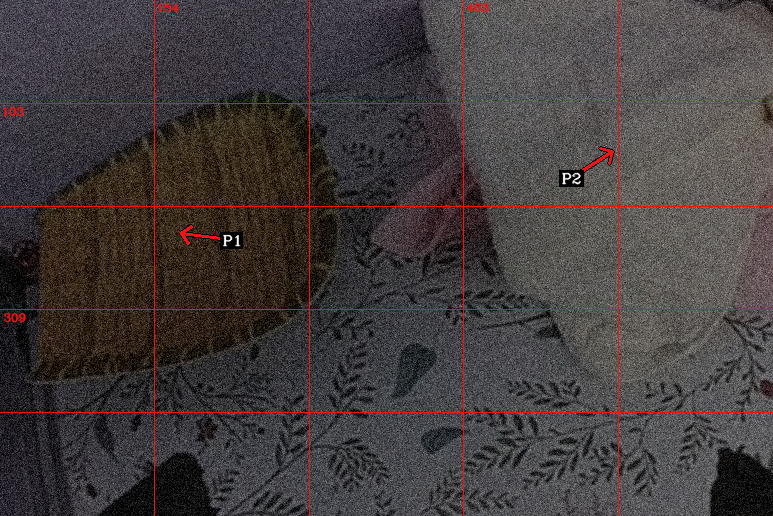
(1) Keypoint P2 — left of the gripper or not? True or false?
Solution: false
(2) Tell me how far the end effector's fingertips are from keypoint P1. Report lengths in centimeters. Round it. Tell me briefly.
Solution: From the end effector fingertips to keypoint P1 it is 32 centimetres.
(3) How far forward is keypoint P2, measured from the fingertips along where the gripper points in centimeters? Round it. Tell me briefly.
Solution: Looking down the gripper's axis, the fingertips are behind keypoint P2 by 18 centimetres.
